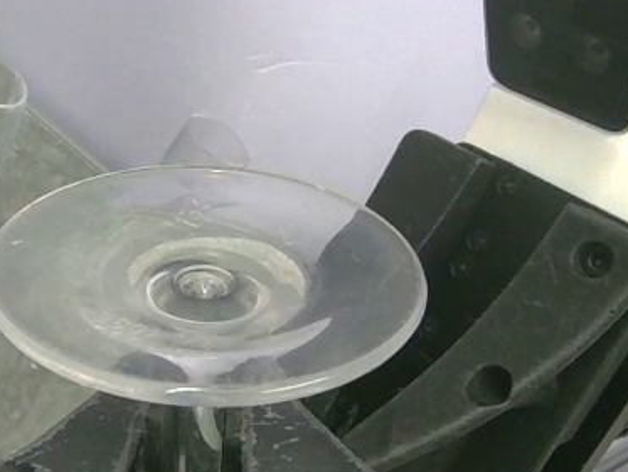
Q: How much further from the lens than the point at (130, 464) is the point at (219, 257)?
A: 52 mm
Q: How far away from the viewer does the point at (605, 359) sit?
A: 157 mm
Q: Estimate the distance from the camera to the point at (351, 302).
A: 119 mm
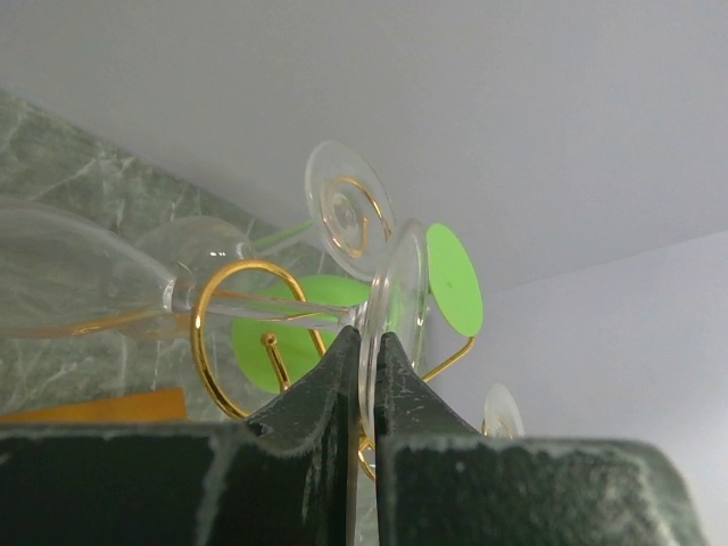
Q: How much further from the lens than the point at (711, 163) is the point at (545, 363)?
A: 288 mm
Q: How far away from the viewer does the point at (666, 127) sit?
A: 559 mm
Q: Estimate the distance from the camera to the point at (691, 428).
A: 748 mm
